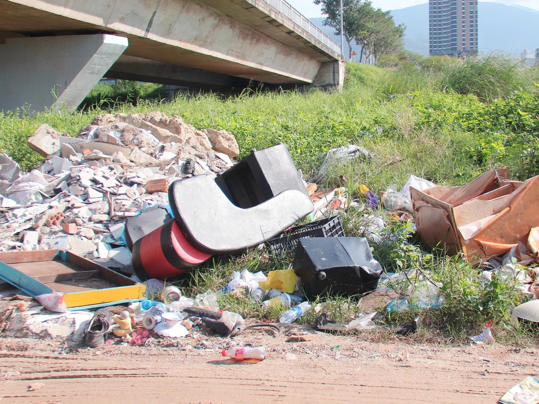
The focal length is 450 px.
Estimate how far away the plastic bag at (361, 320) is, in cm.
286.9
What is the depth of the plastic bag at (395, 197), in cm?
482.0
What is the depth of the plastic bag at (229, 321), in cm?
282.8
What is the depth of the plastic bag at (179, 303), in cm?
311.1
